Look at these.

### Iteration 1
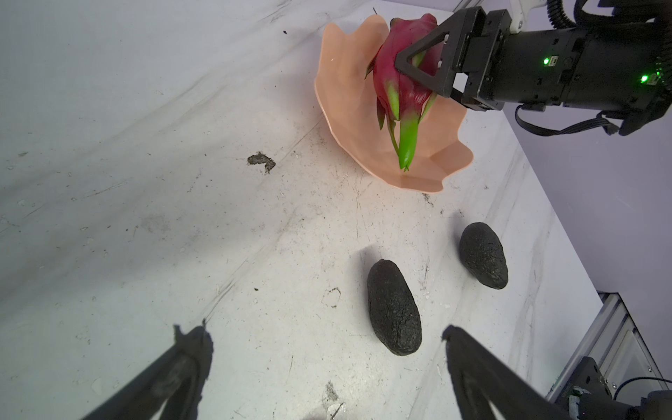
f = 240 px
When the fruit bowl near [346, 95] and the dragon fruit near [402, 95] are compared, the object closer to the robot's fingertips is the dragon fruit.

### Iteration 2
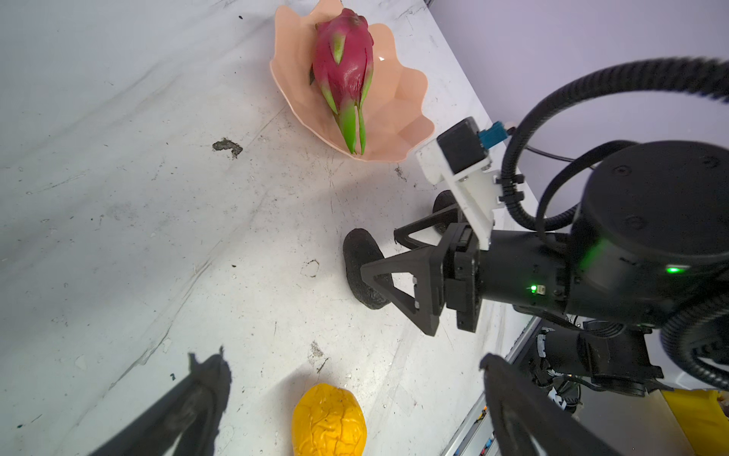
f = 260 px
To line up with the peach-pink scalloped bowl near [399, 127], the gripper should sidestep right.
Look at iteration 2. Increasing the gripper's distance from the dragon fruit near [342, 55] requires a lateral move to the right.
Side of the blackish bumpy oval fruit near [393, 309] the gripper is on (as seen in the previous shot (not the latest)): left
